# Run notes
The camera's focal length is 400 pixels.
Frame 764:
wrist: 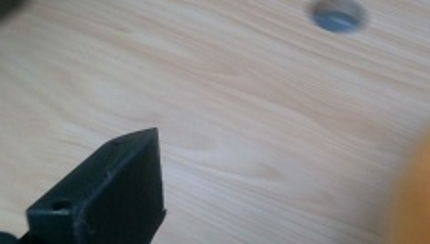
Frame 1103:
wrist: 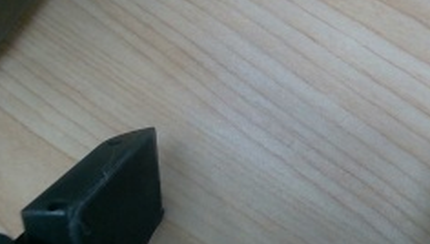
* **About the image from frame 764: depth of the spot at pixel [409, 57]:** 11.7 inches
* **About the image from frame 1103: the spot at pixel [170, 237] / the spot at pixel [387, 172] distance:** 2.3 inches
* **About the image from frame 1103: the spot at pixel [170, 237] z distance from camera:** 4.0 inches
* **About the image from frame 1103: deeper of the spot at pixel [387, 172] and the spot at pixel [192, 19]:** the spot at pixel [192, 19]
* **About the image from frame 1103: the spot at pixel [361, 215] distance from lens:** 3.8 inches
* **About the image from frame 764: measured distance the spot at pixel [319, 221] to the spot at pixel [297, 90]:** 4.0 inches
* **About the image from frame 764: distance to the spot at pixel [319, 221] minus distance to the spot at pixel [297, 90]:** -2.3 inches
